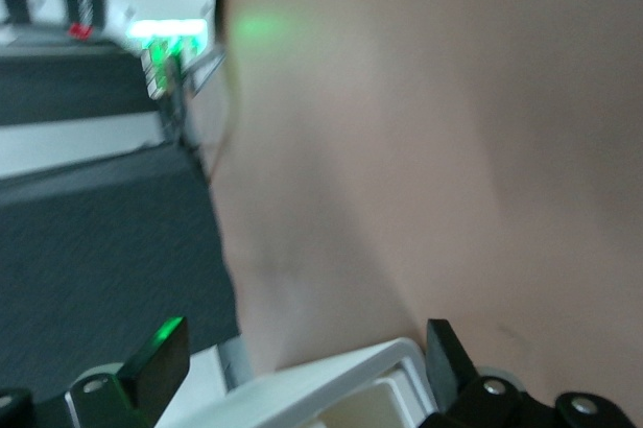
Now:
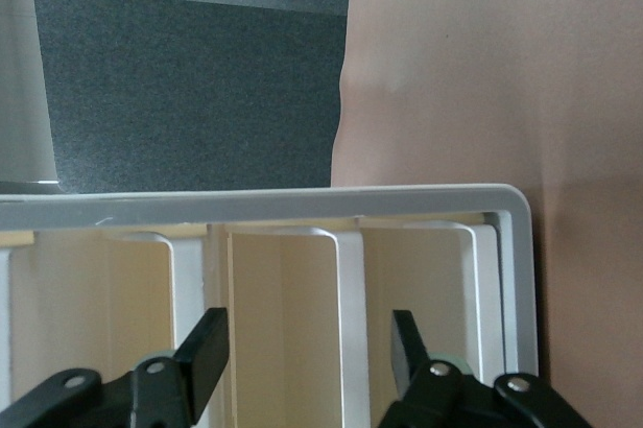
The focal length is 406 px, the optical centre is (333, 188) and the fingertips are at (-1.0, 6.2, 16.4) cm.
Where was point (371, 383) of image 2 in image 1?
out of view
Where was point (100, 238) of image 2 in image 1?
out of view
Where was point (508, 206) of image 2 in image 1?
[406, 352]
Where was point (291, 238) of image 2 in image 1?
out of view
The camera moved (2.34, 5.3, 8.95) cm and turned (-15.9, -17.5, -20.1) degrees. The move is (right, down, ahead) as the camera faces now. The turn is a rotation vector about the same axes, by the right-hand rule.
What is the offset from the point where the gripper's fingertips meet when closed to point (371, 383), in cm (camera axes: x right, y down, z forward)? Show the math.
In image 1: out of view, so can't triangulate
Depth by eye ≈ 19.7 cm
Right of the camera = (x - centre x) · depth / focal length = (371 - 333) · 19.7 / 406 = 1.8 cm
Down from the camera = (y - centre y) · depth / focal length = (383 - 188) · 19.7 / 406 = 9.5 cm
Offset = (right, down, depth) - fingertips = (1.8, 9.5, 19.7) - (-1.0, 6.2, 16.4) = (2.8, 3.3, 3.3) cm
Is that point where the fingertips would close? no
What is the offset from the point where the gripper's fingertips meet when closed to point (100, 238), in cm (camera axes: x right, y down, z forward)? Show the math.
In image 1: out of view, so can't triangulate
Depth by eye ≈ 24.1 cm
Right of the camera = (x - centre x) · depth / focal length = (100 - 333) · 24.1 / 406 = -13.8 cm
Down from the camera = (y - centre y) · depth / focal length = (238 - 188) · 24.1 / 406 = 3.0 cm
Offset = (right, down, depth) - fingertips = (-13.8, 3.0, 24.1) - (-1.0, 6.2, 16.4) = (-12.8, -3.2, 7.7) cm
Is that point where the fingertips would close? no
